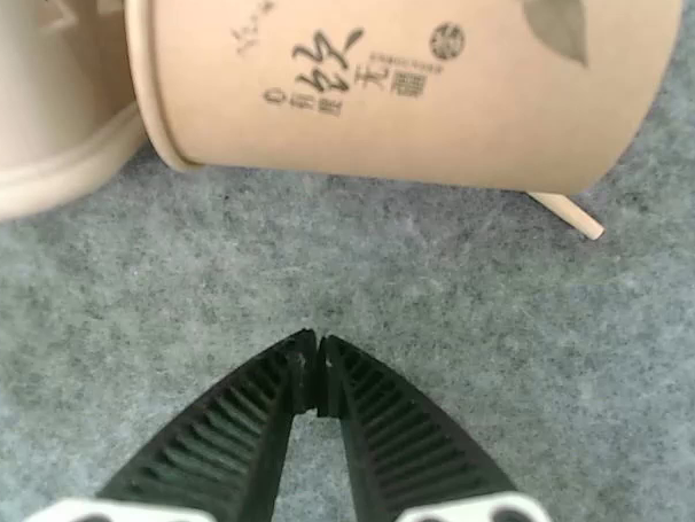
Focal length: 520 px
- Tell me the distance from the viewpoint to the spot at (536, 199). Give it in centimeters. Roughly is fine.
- About 14 cm.
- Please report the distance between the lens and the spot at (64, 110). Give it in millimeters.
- The spot at (64, 110) sits about 102 mm away.
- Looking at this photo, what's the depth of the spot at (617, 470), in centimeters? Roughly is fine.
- Around 13 cm.
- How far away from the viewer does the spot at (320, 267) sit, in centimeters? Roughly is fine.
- Approximately 14 cm.
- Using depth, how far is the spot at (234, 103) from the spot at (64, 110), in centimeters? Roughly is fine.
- Around 4 cm, point to point.
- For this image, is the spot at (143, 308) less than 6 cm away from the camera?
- no
